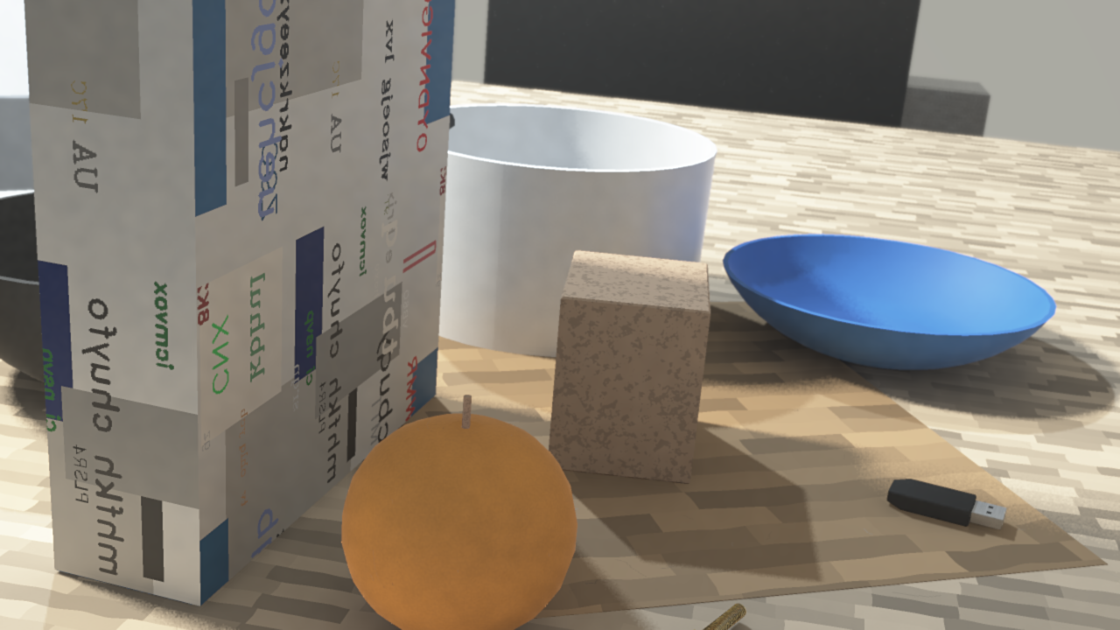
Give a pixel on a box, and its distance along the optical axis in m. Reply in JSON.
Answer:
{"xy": [630, 366], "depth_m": 0.510}

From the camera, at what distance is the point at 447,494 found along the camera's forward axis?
14.75 inches

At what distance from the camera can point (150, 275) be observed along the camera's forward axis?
0.382 metres

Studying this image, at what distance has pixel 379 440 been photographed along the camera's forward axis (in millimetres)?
534

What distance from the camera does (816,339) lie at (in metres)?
0.646

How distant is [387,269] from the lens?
51.2 cm

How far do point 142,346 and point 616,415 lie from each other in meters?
0.196

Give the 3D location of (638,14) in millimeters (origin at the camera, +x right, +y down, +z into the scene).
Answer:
(106, -408, 1779)

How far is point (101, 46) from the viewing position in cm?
36.5

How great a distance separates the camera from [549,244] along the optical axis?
0.629 m

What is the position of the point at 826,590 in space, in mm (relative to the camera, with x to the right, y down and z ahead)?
(92, 95, 454)

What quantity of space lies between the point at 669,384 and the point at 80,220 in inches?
9.04

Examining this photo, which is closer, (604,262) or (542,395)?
(604,262)

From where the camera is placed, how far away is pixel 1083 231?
0.989 meters

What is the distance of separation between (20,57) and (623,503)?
1619 mm

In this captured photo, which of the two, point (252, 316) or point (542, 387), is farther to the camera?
point (542, 387)
